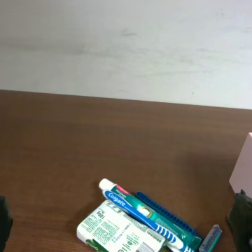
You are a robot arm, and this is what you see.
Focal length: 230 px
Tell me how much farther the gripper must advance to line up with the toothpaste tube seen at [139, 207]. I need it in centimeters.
14.1 centimeters
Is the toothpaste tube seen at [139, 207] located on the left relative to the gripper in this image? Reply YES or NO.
NO
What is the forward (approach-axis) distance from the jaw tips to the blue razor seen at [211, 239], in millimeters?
107 millimeters
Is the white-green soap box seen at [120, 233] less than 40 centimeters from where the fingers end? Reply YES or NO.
YES
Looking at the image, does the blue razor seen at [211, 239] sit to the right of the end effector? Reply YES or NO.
YES
